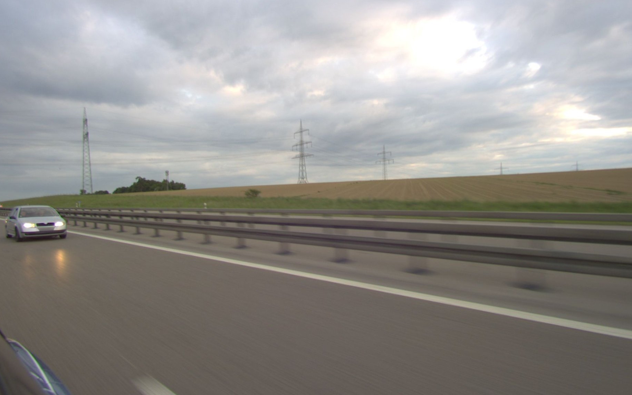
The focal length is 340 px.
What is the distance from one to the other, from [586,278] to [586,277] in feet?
0.10

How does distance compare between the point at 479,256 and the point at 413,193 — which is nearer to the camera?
the point at 479,256

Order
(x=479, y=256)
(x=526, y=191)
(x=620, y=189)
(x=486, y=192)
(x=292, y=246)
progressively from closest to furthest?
(x=479, y=256), (x=292, y=246), (x=620, y=189), (x=526, y=191), (x=486, y=192)

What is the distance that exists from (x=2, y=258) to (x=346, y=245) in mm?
9608

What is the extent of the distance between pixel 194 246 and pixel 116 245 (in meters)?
2.83

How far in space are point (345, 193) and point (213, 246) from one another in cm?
6871

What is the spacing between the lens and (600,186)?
5458cm

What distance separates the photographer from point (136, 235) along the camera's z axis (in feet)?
52.0

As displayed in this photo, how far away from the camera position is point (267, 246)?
442 inches

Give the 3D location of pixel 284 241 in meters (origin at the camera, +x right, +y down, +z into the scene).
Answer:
(-0.83, 1.13, 9.08)

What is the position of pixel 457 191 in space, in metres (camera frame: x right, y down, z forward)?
(28.32, -1.22, 69.44)

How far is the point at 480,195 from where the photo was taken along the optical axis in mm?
55192

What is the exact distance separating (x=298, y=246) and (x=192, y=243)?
426cm

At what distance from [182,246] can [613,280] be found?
1126cm

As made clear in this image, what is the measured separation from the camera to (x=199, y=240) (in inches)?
526

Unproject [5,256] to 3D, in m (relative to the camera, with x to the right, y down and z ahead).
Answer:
(-8.98, 1.64, 9.87)

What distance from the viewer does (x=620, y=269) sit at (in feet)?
15.8

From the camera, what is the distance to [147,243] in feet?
42.0

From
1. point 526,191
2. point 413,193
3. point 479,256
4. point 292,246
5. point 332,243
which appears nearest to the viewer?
point 479,256

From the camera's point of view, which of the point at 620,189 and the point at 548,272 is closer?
the point at 548,272

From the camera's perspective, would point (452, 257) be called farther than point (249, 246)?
No

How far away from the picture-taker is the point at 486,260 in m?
5.88

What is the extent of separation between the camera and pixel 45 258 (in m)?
9.25
